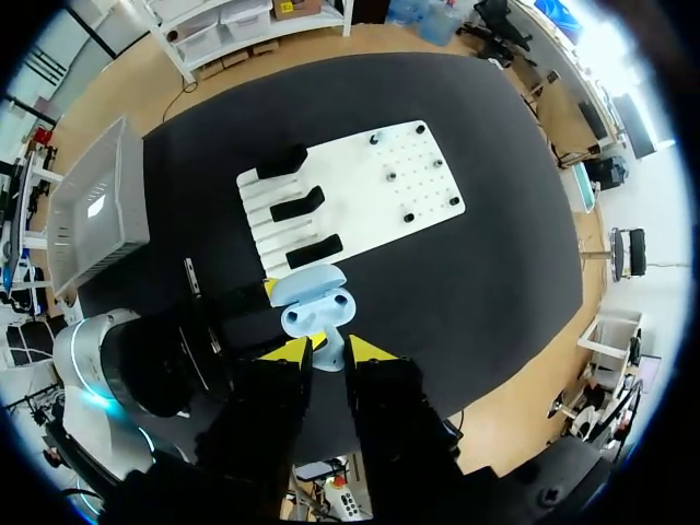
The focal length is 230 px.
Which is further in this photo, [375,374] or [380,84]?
[380,84]

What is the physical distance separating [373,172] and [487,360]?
361 mm

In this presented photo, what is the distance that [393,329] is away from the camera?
0.982 feet

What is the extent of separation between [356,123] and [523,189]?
13.06 inches

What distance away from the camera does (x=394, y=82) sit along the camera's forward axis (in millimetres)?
309

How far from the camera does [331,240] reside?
0.258m

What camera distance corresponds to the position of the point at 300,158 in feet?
0.851

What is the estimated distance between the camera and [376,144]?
298 mm

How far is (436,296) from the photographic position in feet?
0.995

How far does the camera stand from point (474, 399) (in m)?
0.304

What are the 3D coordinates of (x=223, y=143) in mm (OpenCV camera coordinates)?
(-173, -171, 296)

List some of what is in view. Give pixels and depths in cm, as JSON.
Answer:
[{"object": "white board", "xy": [366, 189], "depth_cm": 29.5}]

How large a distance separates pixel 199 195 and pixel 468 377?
519mm

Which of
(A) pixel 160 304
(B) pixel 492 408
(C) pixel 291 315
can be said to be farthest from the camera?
(B) pixel 492 408

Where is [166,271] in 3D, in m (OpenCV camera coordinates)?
(-0.260, 0.025, 0.286)

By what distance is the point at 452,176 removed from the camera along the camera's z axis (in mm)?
303

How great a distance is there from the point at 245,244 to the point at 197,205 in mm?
102

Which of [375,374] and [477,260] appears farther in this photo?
[477,260]
